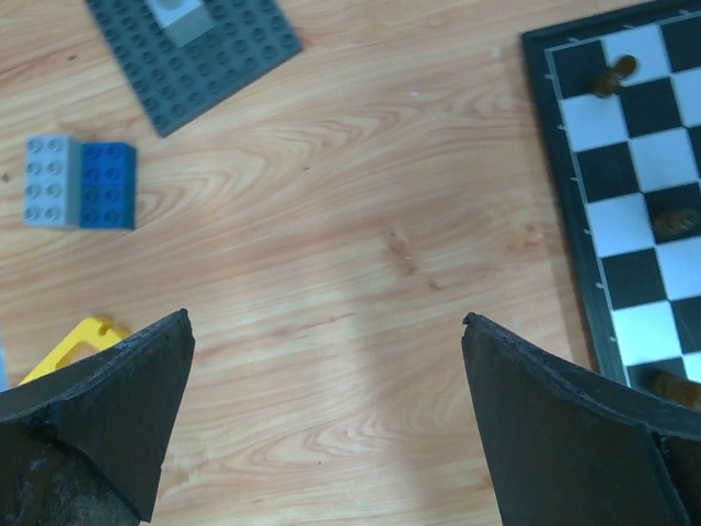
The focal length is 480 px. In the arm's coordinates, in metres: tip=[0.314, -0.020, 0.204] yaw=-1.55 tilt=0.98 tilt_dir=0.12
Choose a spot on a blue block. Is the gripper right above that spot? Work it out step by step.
Blue block: pixel (108, 158)
Where the gripper would land: (365, 313)
Gap right in the picture ≈ -0.187 m
Gap up in the picture ≈ 0.111 m
Picture right, in the arm's axes = (cos(yaw), sin(yaw)) = (cos(-1.55), sin(-1.55)) = (0.021, -1.000)
Picture up, in the arm's axes = (-sin(yaw), cos(yaw)) = (1.000, 0.021)
Move = gap right × picture right + gap up × picture up = -0.187 × (0.021, -1.000) + 0.111 × (1.000, 0.021) = (0.107, 0.189) m
New position = tip + move = (0.314, -0.020) + (0.107, 0.189) = (0.421, 0.169) m
Length of the move = √(0.107² + 0.189²) = 0.217 m
Lined up (within 0.02 m)? 0.217 ≥ 0.02, so no
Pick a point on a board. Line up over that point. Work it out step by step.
Board: pixel (666, 147)
Where the gripper would land: (365, 313)
Gap right in the picture ≈ 0.195 m
Gap up in the picture ≈ 0.110 m
Picture right, in the arm's axes = (cos(yaw), sin(yaw)) = (cos(-1.55), sin(-1.55)) = (0.021, -1.000)
Picture up, in the arm's axes = (-sin(yaw), cos(yaw)) = (1.000, 0.021)
Move = gap right × picture right + gap up × picture up = 0.195 × (0.021, -1.000) + 0.110 × (1.000, 0.021) = (0.114, -0.193) m
New position = tip + move = (0.314, -0.020) + (0.114, -0.193) = (0.428, -0.213) m
Length of the move = √(0.114² + (-0.193)²) = 0.224 m
Already lined up (within 0.02 m)? 0.224 ≥ 0.02, so no
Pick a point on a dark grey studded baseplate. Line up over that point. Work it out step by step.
Dark grey studded baseplate: pixel (185, 77)
Where the gripper would land: (365, 313)
Gap right in the picture ≈ -0.134 m
Gap up in the picture ≈ 0.174 m
Picture right, in the arm's axes = (cos(yaw), sin(yaw)) = (cos(-1.55), sin(-1.55)) = (0.021, -1.000)
Picture up, in the arm's axes = (-sin(yaw), cos(yaw)) = (1.000, 0.021)
Move = gap right × picture right + gap up × picture up = -0.134 × (0.021, -1.000) + 0.174 × (1.000, 0.021) = (0.171, 0.138) m
New position = tip + move = (0.314, -0.020) + (0.171, 0.138) = (0.485, 0.118) m
Length of the move = √(0.171² + 0.138²) = 0.220 m
Already lined up (within 0.02 m)? 0.220 ≥ 0.02, so no
